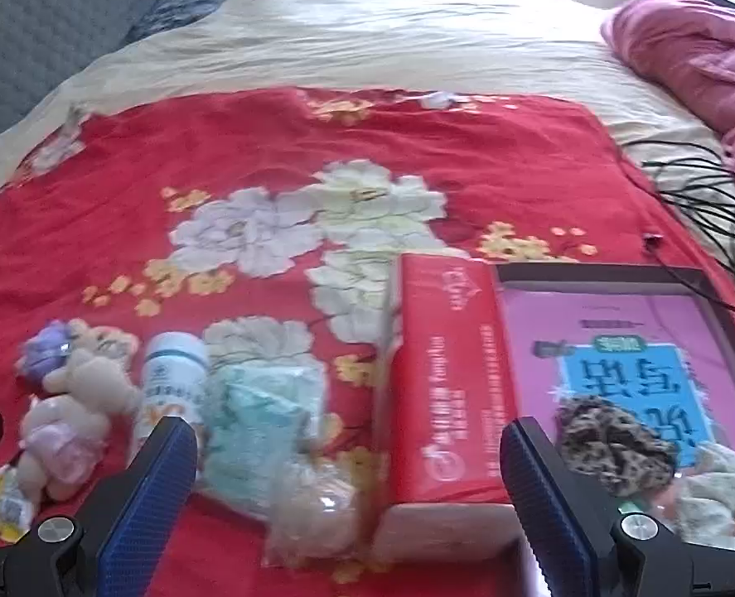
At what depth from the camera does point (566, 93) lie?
0.807 m

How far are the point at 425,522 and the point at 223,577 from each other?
4.76 inches

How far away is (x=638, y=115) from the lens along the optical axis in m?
0.760

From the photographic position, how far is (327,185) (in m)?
0.561

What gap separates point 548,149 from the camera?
629mm

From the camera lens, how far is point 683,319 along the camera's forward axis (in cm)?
40.1

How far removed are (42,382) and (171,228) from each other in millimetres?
233

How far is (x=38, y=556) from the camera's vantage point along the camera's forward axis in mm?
65

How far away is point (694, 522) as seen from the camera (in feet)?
0.786

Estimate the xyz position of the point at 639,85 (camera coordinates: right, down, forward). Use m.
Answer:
(0.561, -0.433, 0.879)

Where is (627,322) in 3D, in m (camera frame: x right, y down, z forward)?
(0.224, 0.021, 0.401)

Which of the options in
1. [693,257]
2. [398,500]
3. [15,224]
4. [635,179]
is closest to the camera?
[398,500]

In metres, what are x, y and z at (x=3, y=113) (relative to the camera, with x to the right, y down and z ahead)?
(-0.720, -0.366, 0.780)

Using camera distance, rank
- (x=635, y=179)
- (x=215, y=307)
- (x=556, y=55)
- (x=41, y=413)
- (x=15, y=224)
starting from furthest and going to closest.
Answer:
(x=556, y=55)
(x=635, y=179)
(x=15, y=224)
(x=215, y=307)
(x=41, y=413)

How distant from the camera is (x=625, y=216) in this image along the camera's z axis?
52.3 centimetres

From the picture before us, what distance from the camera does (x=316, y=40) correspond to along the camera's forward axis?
1.020m

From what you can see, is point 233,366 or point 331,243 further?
point 331,243

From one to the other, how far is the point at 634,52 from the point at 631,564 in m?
1.128

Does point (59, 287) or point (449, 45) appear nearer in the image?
point (59, 287)

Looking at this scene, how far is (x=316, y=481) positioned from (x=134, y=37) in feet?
4.564

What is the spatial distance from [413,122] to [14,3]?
0.908 meters

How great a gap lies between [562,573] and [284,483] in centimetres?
21.4

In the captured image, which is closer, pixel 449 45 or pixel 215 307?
pixel 215 307
